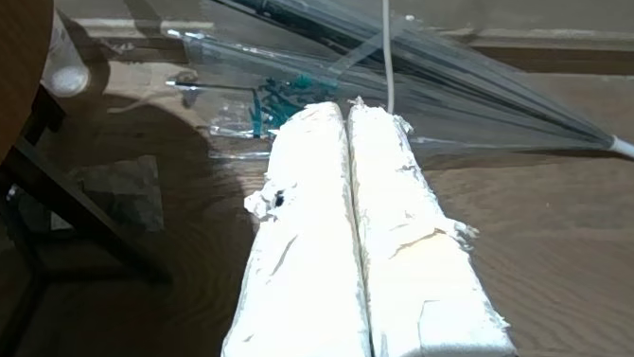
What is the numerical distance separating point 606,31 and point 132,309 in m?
0.67

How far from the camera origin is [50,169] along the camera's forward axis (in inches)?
16.33

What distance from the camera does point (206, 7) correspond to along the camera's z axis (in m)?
0.70

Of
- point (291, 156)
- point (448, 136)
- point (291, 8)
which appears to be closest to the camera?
point (291, 156)

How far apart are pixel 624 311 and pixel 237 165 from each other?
1.614 ft

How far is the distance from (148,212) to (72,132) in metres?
0.17

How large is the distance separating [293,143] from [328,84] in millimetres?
615

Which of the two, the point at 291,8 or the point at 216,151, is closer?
the point at 291,8

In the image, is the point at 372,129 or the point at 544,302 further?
the point at 544,302

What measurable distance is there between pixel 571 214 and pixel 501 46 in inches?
9.07

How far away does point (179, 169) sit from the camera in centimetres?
78.5

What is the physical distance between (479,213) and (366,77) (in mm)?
226

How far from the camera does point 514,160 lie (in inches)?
30.98

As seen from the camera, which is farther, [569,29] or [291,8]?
[569,29]

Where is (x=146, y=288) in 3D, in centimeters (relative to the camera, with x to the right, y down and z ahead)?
(-20.7, 13.2, 73.0)

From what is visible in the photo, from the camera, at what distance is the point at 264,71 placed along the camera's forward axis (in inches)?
28.25

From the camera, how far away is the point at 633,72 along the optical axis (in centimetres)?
82.5

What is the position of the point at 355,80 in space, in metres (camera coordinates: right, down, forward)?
(0.042, -0.113, 0.703)

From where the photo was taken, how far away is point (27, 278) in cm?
73.4

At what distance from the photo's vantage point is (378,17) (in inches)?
27.12

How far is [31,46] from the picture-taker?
33.6cm

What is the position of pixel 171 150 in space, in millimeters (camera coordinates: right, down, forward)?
(-193, -37, 795)

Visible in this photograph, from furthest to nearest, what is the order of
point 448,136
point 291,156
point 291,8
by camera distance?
point 448,136
point 291,8
point 291,156
